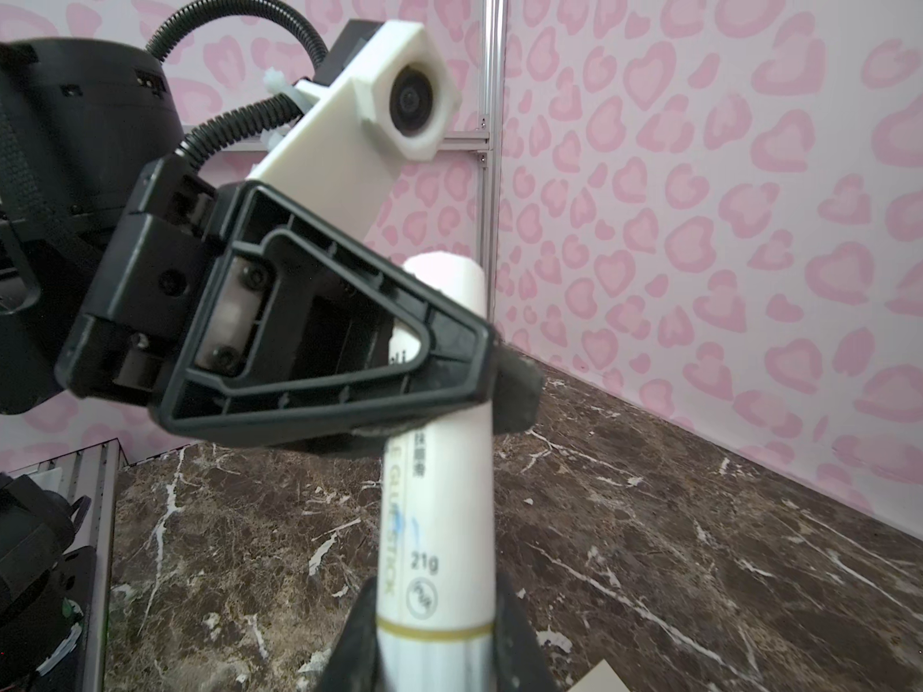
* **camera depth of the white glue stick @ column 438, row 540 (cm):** 7
